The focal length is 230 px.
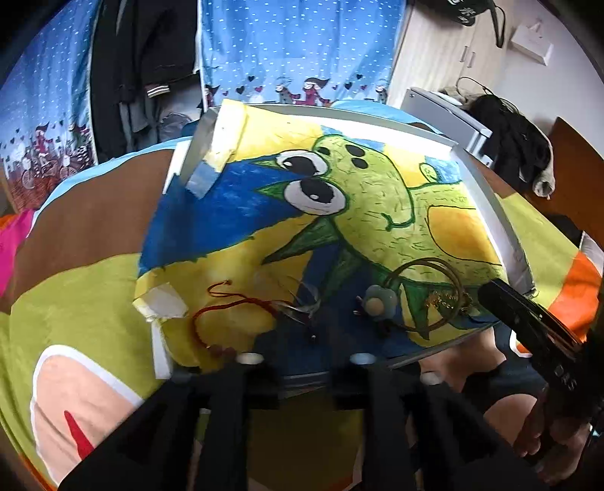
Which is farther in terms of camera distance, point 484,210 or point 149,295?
point 484,210

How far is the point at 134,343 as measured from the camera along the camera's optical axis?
0.111 meters

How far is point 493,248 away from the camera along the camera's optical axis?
0.220 meters

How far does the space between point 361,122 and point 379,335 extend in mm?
238

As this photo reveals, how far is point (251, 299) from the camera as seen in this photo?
0.143m

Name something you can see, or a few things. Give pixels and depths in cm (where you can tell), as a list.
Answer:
- silver ring (302, 302)
- brown bangle (427, 264)
- shallow white tray (487, 204): 23.6 cm
- red cord bracelet (204, 317)
- colourful blanket (87, 295)
- white cabinet (446, 113): 56.8 cm

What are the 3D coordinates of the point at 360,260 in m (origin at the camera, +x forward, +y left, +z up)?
(0.175, -0.044, -0.004)

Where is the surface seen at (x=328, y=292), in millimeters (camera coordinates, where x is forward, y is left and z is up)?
(157, -17, -26)

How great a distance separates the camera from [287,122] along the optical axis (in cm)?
22.3

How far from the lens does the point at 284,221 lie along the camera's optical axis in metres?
0.180

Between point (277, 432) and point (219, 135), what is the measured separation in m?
0.252

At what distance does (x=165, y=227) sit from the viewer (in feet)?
0.381

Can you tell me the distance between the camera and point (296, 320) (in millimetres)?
144

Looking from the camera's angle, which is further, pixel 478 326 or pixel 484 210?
pixel 484 210

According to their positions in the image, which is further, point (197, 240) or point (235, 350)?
point (197, 240)

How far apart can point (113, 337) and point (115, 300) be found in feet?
0.086

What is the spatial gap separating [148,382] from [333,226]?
0.584ft

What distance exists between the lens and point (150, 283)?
0.309 feet
